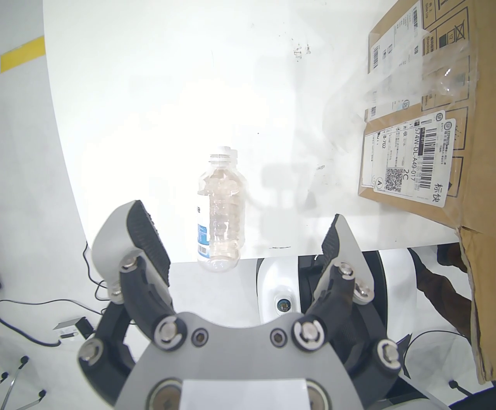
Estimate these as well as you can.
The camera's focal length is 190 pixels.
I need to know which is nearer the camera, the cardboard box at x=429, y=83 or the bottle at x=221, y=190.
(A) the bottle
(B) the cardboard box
B
